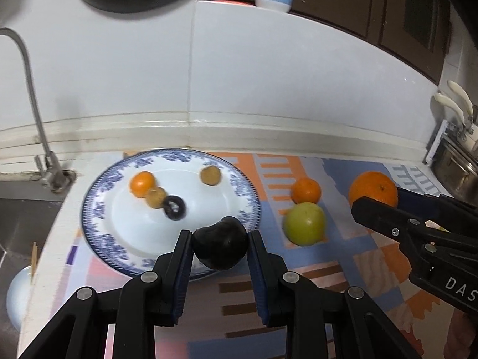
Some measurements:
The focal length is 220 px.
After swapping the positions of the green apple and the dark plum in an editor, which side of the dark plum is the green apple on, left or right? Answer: left
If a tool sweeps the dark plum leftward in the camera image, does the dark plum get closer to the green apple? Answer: no
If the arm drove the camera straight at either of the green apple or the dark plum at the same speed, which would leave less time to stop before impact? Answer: the dark plum
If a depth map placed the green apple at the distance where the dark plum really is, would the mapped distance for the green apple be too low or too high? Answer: too low
